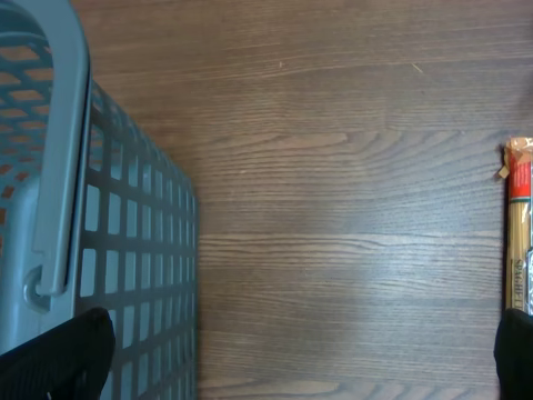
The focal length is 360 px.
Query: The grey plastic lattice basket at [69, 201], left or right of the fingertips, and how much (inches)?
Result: 4.0 in to the left
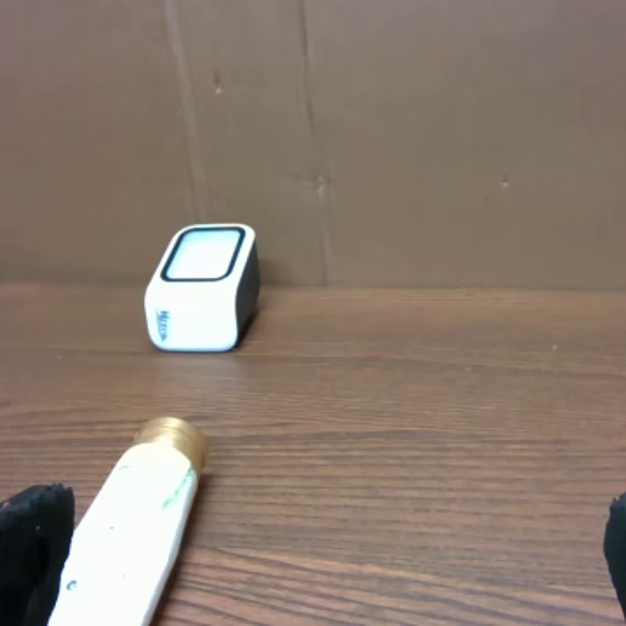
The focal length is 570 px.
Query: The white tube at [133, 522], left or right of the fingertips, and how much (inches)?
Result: 4.4 in to the left
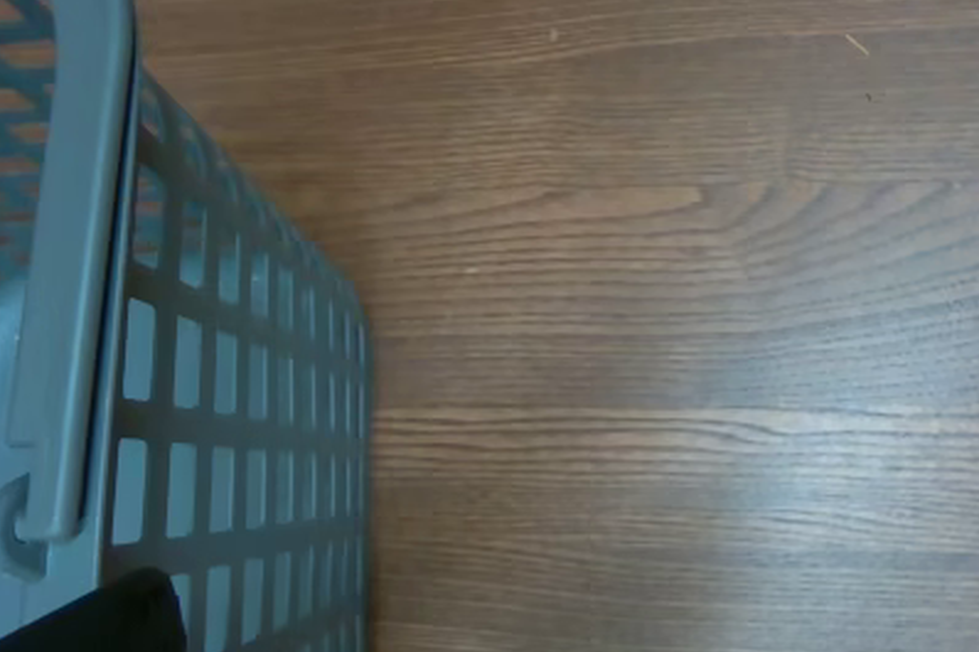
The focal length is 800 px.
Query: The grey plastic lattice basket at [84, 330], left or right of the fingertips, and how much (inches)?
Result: 4.0 in to the left
